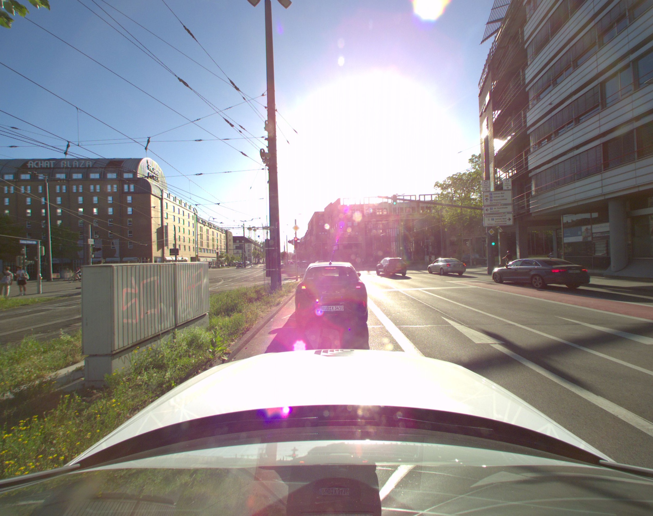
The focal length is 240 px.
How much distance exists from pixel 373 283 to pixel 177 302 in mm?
11572

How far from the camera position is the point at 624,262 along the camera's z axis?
12.9 metres

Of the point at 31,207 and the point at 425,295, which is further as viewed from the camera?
the point at 31,207

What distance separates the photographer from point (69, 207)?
5864 cm

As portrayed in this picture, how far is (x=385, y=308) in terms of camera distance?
739 centimetres

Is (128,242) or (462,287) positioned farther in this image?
(128,242)

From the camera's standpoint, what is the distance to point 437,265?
2212 centimetres

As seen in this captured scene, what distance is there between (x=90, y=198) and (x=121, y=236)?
37.2 feet

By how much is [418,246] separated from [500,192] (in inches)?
2054

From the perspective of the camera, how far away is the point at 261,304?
7956 mm

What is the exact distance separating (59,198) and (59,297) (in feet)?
228

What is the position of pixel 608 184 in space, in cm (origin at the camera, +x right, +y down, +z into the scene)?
(1465, -376, 1293)

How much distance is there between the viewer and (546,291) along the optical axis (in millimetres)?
10178

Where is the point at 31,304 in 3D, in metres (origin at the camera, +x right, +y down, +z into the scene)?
(-14.23, 2.25, 11.60)

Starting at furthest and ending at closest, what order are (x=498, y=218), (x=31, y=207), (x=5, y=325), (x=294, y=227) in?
1. (x=31, y=207)
2. (x=498, y=218)
3. (x=294, y=227)
4. (x=5, y=325)

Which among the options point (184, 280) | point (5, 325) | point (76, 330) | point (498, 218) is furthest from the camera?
point (498, 218)

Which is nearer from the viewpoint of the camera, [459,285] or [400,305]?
[400,305]

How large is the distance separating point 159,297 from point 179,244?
276 feet

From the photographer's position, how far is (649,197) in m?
12.3

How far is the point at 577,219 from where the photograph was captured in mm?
17341

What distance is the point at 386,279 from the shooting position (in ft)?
57.7

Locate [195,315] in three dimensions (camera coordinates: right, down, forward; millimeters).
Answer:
(-2614, 1117, 4725)

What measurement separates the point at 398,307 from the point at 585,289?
9.36 m
